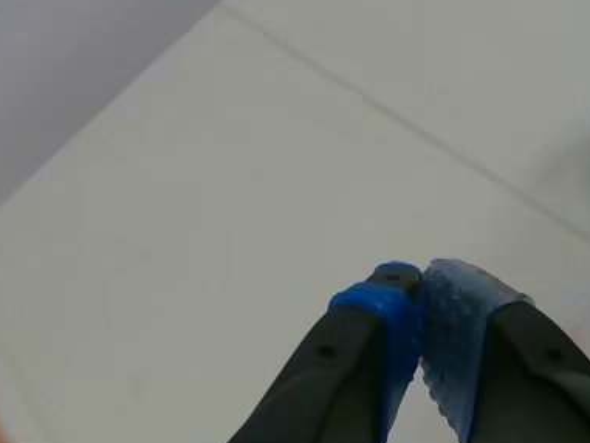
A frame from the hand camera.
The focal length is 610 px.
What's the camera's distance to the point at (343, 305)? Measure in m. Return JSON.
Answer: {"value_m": 0.110}
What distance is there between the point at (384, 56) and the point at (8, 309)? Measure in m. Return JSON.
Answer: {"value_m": 0.282}
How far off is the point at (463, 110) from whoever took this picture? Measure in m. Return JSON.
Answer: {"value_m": 0.329}
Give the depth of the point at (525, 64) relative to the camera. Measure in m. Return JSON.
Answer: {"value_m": 0.327}
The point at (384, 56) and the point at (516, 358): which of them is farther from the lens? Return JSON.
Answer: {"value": "point at (384, 56)"}
